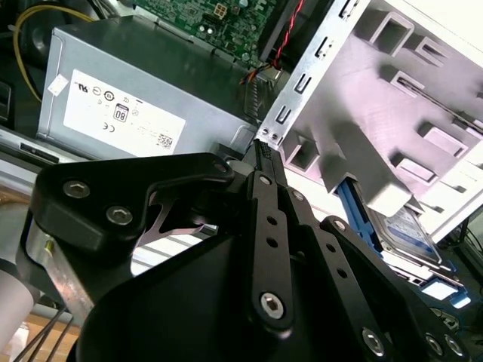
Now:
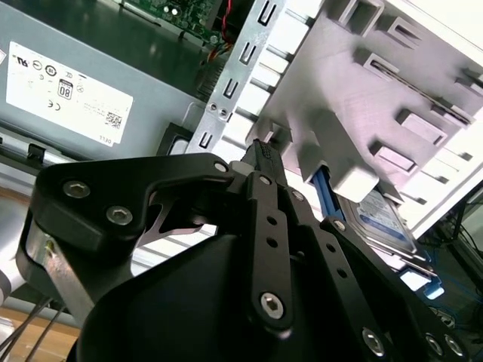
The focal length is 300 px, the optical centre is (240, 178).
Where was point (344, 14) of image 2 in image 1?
[375, 35]
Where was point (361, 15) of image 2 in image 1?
[389, 34]
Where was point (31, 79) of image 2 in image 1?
[89, 104]
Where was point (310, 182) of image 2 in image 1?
[335, 193]
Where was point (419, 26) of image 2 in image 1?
[445, 44]
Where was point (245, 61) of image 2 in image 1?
[300, 90]
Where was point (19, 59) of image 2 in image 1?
[80, 85]
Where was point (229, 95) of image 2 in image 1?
[281, 121]
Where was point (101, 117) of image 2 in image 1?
[153, 138]
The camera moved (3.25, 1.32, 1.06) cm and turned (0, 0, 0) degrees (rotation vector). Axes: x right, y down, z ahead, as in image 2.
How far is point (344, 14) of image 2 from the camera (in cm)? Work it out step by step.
Match in image 1: (375, 35)
Lens distortion: small
Without the rotation = (375, 35) rotated by (0, 0, 0) degrees = (375, 35)
Shift in x = 375 - 344 = 31 px
Pixels from centre = 375 - 240 = 135 px
Depth = (focal length · move right - pixels from centre · move ahead) / shift = (300 · 3.25 - 135 · 1.06) / 31 = (975 - 143.1) / 31 = 831.9 / 31 = 26.8 cm
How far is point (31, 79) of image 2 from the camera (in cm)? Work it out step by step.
Match in image 1: (89, 104)
Lens distortion: small
Without the rotation = (89, 104) rotated by (0, 0, 0) degrees = (89, 104)
Shift in x = 89 - 31 = 58 px
Pixels from centre = 89 - 240 = -151 px
Depth = (focal length · move right - pixels from centre · move ahead) / shift = (300 · 3.25 - (-151) · 1.06) / 58 = (975 - (-160.06)) / 58 = 1135.06 / 58 = 19.6 cm
